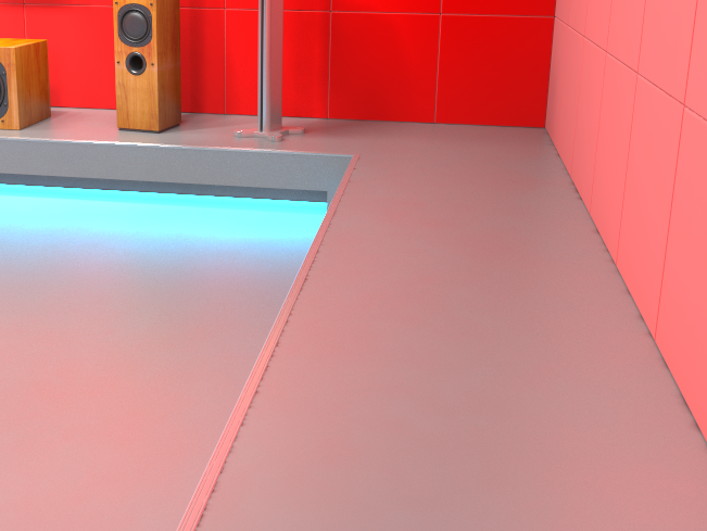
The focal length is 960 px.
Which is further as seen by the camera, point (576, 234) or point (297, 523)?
point (576, 234)

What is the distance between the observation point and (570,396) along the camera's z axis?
1.83m

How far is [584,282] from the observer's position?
244 centimetres

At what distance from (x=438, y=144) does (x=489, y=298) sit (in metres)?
1.81

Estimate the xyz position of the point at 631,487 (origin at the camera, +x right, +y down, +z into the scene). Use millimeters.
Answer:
(424, 338, 1542)

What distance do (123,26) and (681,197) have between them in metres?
2.74

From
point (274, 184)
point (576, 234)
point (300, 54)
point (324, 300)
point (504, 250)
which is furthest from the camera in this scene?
point (300, 54)

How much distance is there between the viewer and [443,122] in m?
4.49

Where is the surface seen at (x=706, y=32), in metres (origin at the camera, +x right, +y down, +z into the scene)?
(0.64, -0.43, 1.79)

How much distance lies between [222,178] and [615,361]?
2.20 m

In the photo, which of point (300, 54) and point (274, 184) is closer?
point (274, 184)

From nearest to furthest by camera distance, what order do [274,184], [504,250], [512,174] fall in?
[504,250]
[512,174]
[274,184]

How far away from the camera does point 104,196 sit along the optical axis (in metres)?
4.03

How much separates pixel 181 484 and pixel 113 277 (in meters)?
1.28

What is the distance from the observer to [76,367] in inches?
95.5

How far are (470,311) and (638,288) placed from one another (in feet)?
1.30

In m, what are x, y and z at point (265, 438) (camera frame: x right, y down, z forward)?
(-0.15, 0.29, 1.63)

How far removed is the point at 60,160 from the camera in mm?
3897

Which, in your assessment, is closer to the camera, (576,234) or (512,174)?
(576,234)

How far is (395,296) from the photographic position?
7.51ft

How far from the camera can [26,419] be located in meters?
2.16

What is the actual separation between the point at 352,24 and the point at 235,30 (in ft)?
1.81

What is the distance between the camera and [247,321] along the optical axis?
2.76 meters
